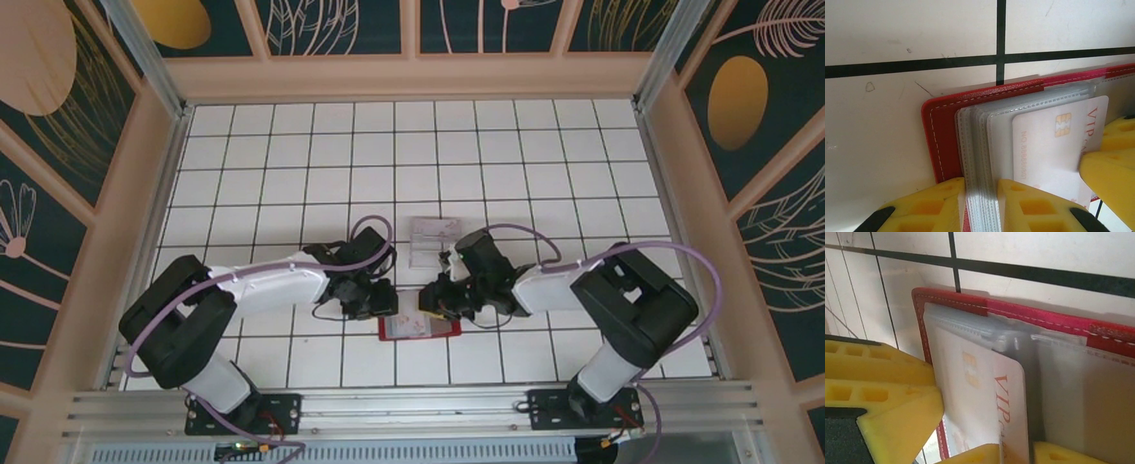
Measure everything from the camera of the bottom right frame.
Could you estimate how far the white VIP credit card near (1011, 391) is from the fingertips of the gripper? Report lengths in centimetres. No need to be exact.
3 centimetres.
